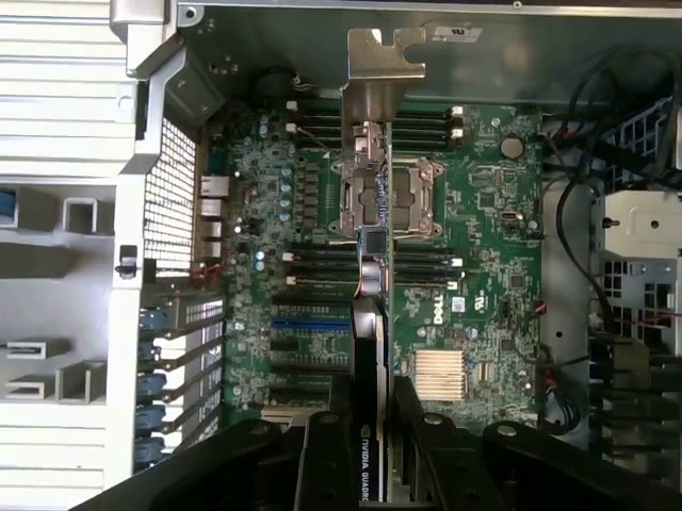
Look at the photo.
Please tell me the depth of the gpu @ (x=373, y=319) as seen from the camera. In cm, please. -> About 15.7 centimeters
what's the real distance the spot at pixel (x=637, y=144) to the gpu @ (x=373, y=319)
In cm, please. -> About 32.5 centimeters
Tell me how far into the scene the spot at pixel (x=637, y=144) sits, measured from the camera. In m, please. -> About 0.347 meters
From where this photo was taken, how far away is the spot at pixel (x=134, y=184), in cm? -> About 23.5 centimeters
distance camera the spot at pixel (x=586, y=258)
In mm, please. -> About 393 millimeters
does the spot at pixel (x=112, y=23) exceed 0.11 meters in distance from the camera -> Yes
